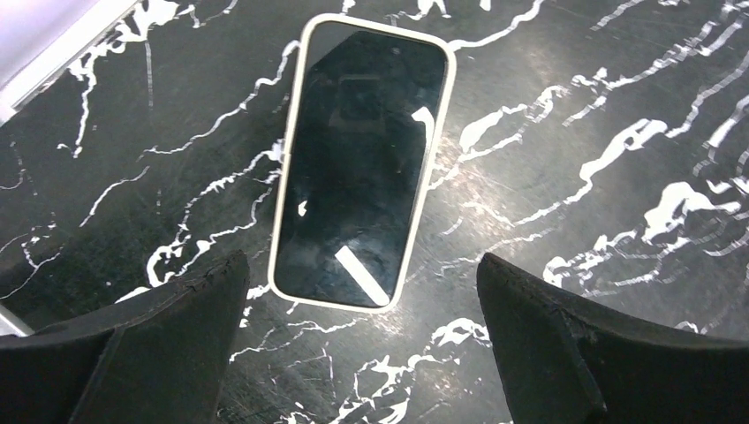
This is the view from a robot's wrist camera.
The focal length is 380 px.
Sanity check: how long is the dark phone at pixel (x=373, y=77) really?

About 5.8 inches.

How wide does the dark phone at pixel (x=373, y=77) measure?

About 2.8 inches.

What depth does the camera see the dark phone at pixel (x=373, y=77) at?

About 7.3 inches.

